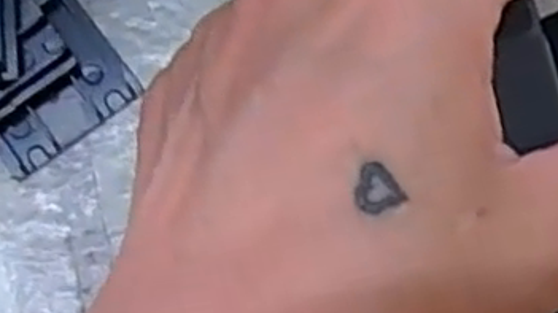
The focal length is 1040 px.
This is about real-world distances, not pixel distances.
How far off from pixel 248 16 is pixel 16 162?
78mm

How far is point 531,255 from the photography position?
17.0 cm

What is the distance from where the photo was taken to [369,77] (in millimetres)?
166

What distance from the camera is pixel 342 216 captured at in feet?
0.521

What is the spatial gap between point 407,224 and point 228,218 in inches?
1.08

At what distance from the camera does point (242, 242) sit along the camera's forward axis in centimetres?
16.0

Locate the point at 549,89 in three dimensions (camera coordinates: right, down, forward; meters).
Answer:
(0.056, -0.014, 0.224)

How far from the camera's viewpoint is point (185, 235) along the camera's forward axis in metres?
0.166

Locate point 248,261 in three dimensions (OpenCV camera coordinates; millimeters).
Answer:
(-5, 16, 159)

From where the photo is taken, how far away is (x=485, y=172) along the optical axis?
0.171 meters

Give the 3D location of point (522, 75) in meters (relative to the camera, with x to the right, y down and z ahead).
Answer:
(0.050, -0.017, 0.223)

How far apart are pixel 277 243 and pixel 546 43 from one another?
0.093 meters

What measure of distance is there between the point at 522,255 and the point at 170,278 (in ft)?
0.183

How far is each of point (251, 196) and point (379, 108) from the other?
0.079 ft

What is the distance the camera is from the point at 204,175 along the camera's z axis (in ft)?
0.558

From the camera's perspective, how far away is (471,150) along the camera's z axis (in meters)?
0.170

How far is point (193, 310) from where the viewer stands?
0.159m

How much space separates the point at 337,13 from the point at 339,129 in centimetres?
2.1
